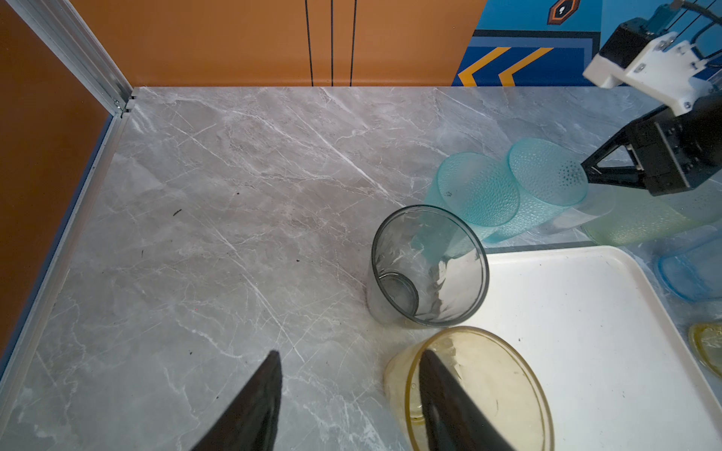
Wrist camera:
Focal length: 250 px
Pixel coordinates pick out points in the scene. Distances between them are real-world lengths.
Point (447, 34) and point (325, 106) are 0.235 metres apart.
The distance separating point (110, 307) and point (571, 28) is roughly 0.778 metres.
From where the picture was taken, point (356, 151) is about 0.396 metres away.
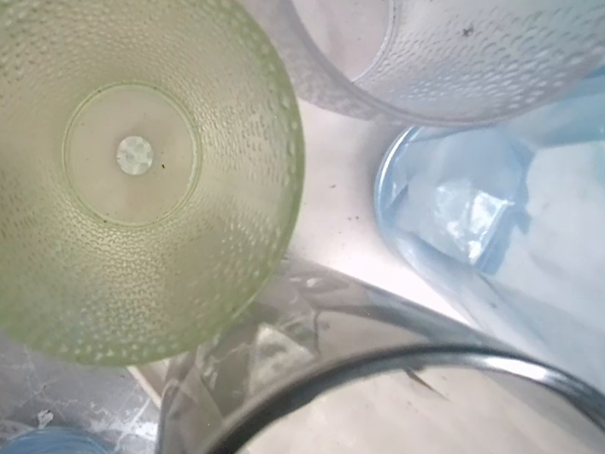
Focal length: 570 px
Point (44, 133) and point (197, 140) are 0.030 metres apart.
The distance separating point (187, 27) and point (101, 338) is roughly 0.060 metres.
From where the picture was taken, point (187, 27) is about 0.108 metres away.
